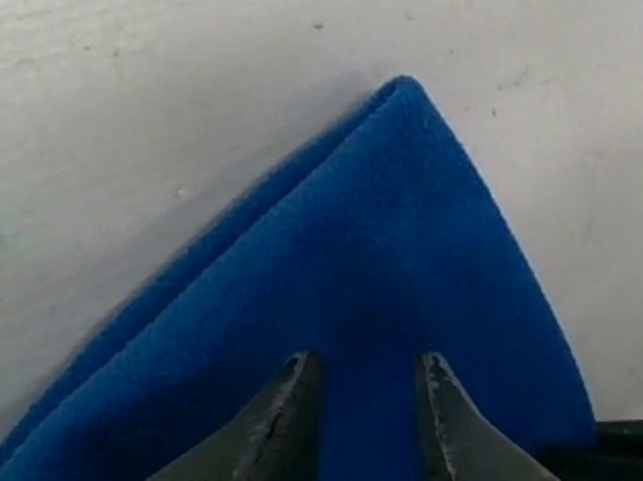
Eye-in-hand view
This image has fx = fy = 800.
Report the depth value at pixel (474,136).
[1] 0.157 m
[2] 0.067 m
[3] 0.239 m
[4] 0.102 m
[3]
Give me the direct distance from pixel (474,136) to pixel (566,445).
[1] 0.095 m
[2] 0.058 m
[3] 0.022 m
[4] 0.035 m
[1]
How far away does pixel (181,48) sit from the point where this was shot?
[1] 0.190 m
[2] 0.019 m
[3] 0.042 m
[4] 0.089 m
[1]
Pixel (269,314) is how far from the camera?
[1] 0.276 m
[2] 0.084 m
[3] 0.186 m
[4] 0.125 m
[3]
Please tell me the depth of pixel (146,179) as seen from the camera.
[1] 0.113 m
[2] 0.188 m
[2]
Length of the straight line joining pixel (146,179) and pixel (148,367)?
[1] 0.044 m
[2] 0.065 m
[1]
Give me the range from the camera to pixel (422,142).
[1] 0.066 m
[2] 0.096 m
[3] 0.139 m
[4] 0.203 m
[4]
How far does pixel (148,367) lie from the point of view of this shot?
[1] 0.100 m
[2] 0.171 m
[2]
